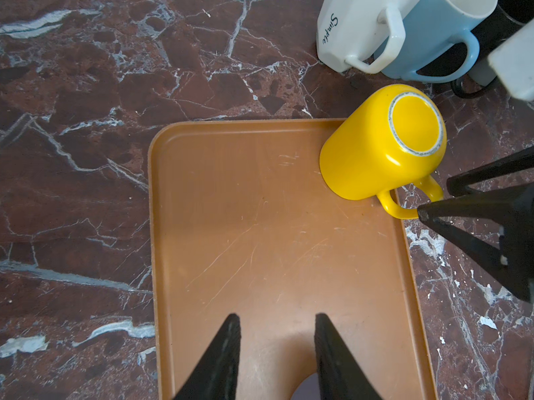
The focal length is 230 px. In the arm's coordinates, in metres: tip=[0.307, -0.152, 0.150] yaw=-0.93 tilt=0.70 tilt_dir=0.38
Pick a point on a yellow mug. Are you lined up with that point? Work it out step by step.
Yellow mug: at (384, 150)
Where the gripper would land, going straight down: (246, 283)
Gap right in the image ≈ 0.096 m
Gap up in the image ≈ 0.100 m
Image right, in the arm's axes = (cos(yaw), sin(yaw)) = (cos(-0.93), sin(-0.93)) = (0.598, -0.802)
Image up, in the arm's axes = (-sin(yaw), cos(yaw)) = (0.802, 0.598)
Move = gap right × image right + gap up × image up = 0.096 × (0.598, -0.802) + 0.100 × (0.802, 0.598) = (0.138, -0.017) m
Goal = tip + move = (0.307, -0.152) + (0.138, -0.017) = (0.445, -0.169) m
Length of the move = √(0.138² + (-0.017)²) = 0.139 m
Lined up (within 0.02 m)? 0.139 ≥ 0.02, so no
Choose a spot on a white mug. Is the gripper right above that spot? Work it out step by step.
White mug: at (355, 24)
Where the gripper would land, going straight down: (246, 283)
Gap right in the image ≈ 0.095 m
Gap up in the image ≈ 0.233 m
Image right, in the arm's axes = (cos(yaw), sin(yaw)) = (cos(-0.93), sin(-0.93)) = (0.598, -0.802)
Image up, in the arm's axes = (-sin(yaw), cos(yaw)) = (0.802, 0.598)
Move = gap right × image right + gap up × image up = 0.095 × (0.598, -0.802) + 0.233 × (0.802, 0.598) = (0.244, 0.063) m
Goal = tip + move = (0.307, -0.152) + (0.244, 0.063) = (0.551, -0.089) m
Length of the move = √(0.244² + 0.063²) = 0.252 m
Lined up (within 0.02 m)? 0.252 ≥ 0.02, so no
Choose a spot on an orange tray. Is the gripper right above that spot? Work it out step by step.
Orange tray: at (269, 250)
Where the gripper would land, going straight down: (246, 283)
Gap right in the image ≈ 0.024 m
Gap up in the image ≈ 0.030 m
Image right, in the arm's axes = (cos(yaw), sin(yaw)) = (cos(-0.93), sin(-0.93)) = (0.598, -0.802)
Image up, in the arm's axes = (-sin(yaw), cos(yaw)) = (0.802, 0.598)
Move = gap right × image right + gap up × image up = 0.024 × (0.598, -0.802) + 0.030 × (0.802, 0.598) = (0.038, -0.001) m
Goal = tip + move = (0.307, -0.152) + (0.038, -0.001) = (0.345, -0.153) m
Length of the move = √(0.038² + (-0.001)²) = 0.038 m
Lined up (within 0.02 m)? 0.038 ≥ 0.02, so no
